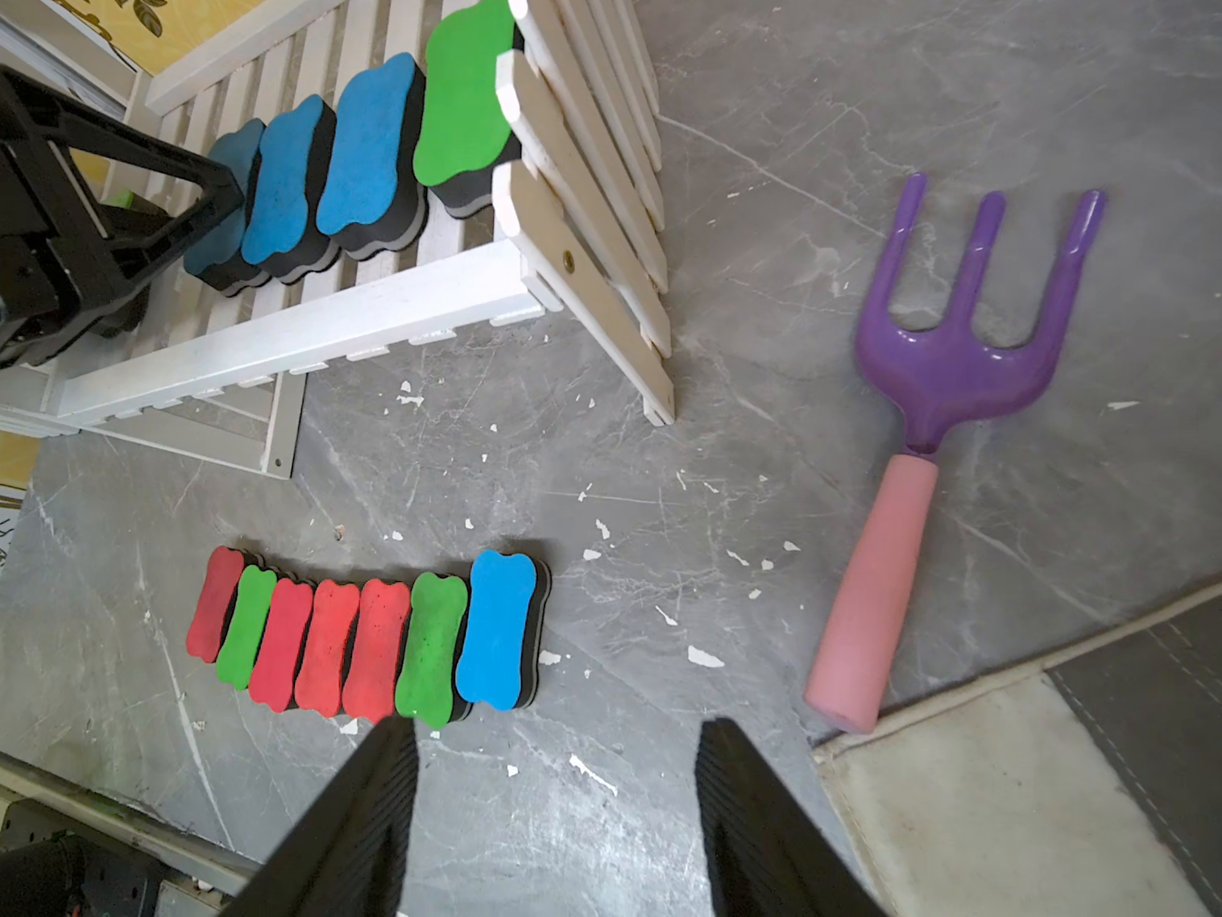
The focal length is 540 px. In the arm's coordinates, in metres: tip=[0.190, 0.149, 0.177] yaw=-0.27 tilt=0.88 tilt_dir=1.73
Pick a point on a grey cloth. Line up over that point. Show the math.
Grey cloth: at (1095, 787)
Going straight down, the gripper lands at: (721, 674)
Offset right in the image ≈ 0.120 m
Offset up in the image ≈ -0.028 m
Image right, in the arm's axes = (cos(yaw), sin(yaw)) = (cos(-0.27), sin(-0.27)) = (0.964, -0.267)
Image up, in the arm's axes = (-sin(yaw), cos(yaw)) = (0.267, 0.964)
Move = offset right · image right + offset up · image up = 0.120 · (0.964, -0.267) + (-0.028) · (0.267, 0.964) = (0.108, -0.059) m
Target = tip + move = (0.190, 0.149) + (0.108, -0.059) = (0.298, 0.090) m
Length of the move = √(0.108² + (-0.059)²) = 0.123 m
Lined up before moving (within 0.02 m)? 0.123 ≥ 0.02, so no
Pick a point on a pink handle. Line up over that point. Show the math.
Pink handle: at (875, 595)
Going straight down, the gripper lands at: (721, 674)
Offset right in the image ≈ 0.063 m
Offset up in the image ≈ 0.030 m
Image right, in the arm's axes = (cos(yaw), sin(yaw)) = (cos(-0.27), sin(-0.27)) = (0.964, -0.267)
Image up, in the arm's axes = (-sin(yaw), cos(yaw)) = (0.267, 0.964)
Move = offset right · image right + offset up · image up = 0.063 · (0.964, -0.267) + 0.030 · (0.267, 0.964) = (0.069, 0.012) m
Target = tip + move = (0.190, 0.149) + (0.069, 0.012) = (0.259, 0.161) m
Length of the move = √(0.069² + 0.012²) = 0.070 m
Lined up before moving (within 0.02 m)? 0.070 ≥ 0.02, so no
